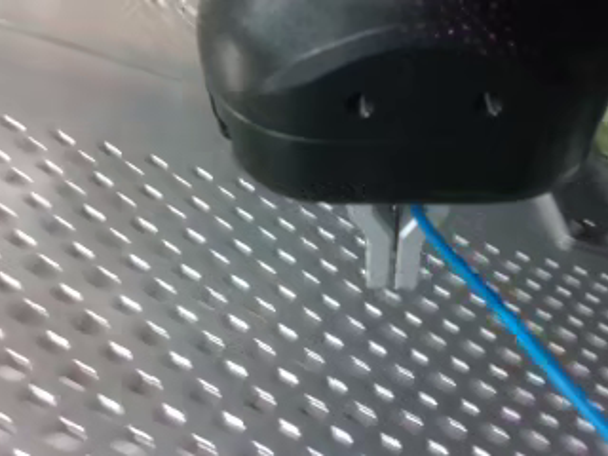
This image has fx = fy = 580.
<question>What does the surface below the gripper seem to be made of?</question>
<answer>It seems to be made of shiny grey metal.</answer>
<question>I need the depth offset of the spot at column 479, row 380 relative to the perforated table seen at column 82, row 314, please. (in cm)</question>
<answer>3.7 cm</answer>
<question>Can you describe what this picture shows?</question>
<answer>A black gripper body with small grey fingers hangs over a shiny grey surface covered in rows of small marks, with a thin blue cord running from near the fingers to the lower right.</answer>
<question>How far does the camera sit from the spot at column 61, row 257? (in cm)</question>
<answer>22.4 cm</answer>
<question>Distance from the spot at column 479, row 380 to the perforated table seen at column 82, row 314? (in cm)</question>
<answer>16.4 cm</answer>
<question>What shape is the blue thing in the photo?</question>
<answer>It is long, thin and gently curved, like a cable or cord.</answer>
